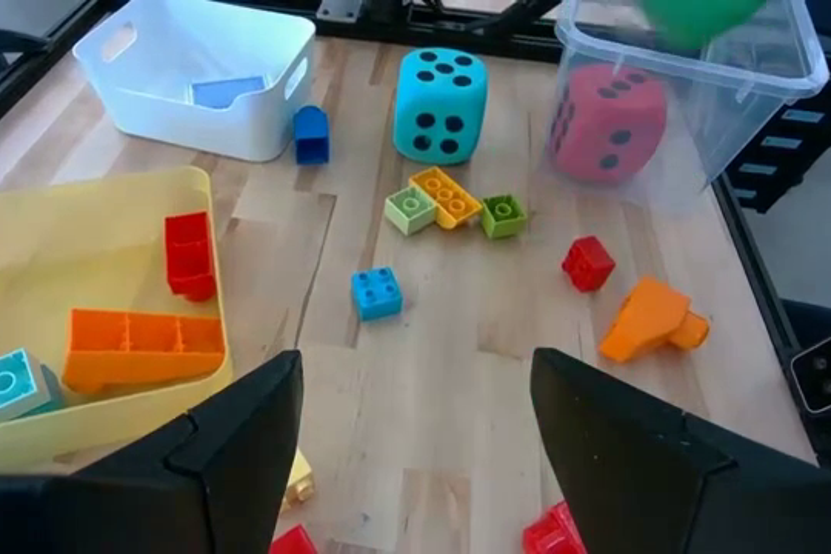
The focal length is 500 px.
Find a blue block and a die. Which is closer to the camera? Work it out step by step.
Blue block: pixel (377, 294), depth ≈ 37.3 cm
Die: pixel (442, 86), depth ≈ 43.6 cm
Depths: 37.3 < 43.6
Closer: blue block
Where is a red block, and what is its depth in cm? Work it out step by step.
Position in the image: (590, 263)
Edge pixels: (572, 244), (602, 284)
Size in the image = √((602 - 572)² + (284 - 244)²) = 50 px
True size ≈ 3.9 cm
Distance = focal length × true size / size in the image = 500 × 3.9 / 50 = 39.0 cm
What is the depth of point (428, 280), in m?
0.41
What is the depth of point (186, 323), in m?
0.34
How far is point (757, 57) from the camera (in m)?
0.42
